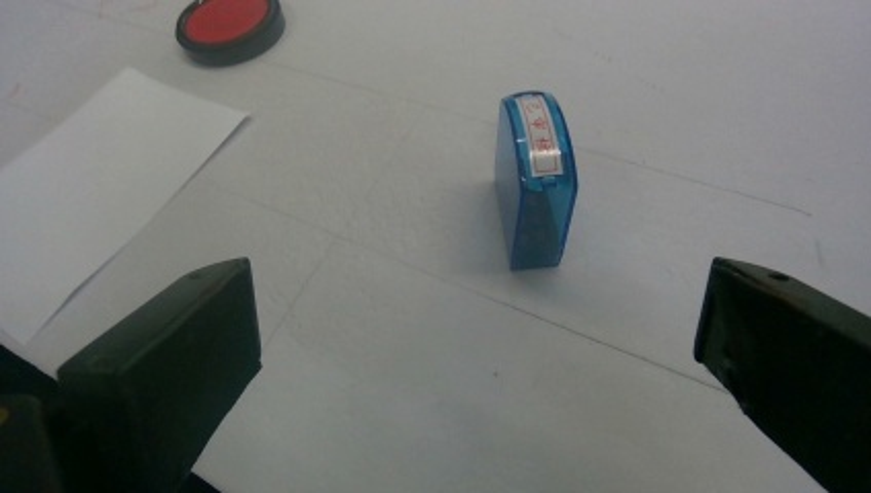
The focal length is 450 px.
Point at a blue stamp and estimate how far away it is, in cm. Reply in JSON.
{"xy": [535, 183], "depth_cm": 14.6}
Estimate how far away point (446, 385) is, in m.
0.168
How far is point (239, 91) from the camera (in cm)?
26.8
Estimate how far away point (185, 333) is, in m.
0.068
